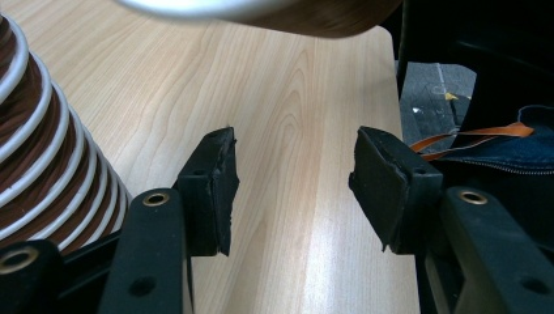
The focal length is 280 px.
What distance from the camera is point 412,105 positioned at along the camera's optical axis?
1.033 m

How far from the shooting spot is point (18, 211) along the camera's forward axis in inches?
4.12

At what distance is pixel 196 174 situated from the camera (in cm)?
8.0

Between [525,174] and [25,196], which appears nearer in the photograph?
[25,196]

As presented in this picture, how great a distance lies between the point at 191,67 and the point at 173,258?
300mm

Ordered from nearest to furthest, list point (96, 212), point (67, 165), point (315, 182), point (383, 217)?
point (383, 217), point (67, 165), point (96, 212), point (315, 182)

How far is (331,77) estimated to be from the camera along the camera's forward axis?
33.3 centimetres

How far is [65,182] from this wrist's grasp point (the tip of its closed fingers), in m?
0.098

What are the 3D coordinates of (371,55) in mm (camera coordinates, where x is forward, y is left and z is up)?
(367, -123, 132)

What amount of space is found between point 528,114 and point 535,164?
7.5cm

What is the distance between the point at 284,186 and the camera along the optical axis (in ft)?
0.802

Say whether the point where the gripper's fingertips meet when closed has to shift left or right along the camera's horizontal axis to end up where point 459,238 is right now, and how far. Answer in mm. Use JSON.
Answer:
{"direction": "right", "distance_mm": 32}

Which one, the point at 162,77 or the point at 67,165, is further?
the point at 162,77

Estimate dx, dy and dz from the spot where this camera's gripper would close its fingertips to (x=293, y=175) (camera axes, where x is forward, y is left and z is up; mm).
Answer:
(140, -4, -15)

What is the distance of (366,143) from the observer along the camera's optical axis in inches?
4.00

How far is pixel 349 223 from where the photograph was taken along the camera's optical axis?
231mm

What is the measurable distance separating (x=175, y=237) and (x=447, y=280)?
65 mm

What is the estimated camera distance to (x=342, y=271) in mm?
209

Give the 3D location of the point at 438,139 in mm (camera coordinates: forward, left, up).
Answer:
(343, -196, 22)

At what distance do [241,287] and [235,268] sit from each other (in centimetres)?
1.3

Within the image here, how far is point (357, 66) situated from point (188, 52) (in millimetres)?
205

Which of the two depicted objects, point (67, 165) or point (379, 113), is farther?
point (379, 113)

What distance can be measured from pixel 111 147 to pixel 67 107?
142 millimetres

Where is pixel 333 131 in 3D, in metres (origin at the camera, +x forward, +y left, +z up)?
(0.286, -0.057, 0.026)

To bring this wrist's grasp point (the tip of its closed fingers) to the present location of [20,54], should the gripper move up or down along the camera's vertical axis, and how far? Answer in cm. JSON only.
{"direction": "up", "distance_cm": 3.6}

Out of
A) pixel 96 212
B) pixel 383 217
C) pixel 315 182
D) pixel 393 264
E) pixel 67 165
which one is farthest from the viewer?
pixel 315 182

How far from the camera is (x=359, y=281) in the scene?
8.11 inches
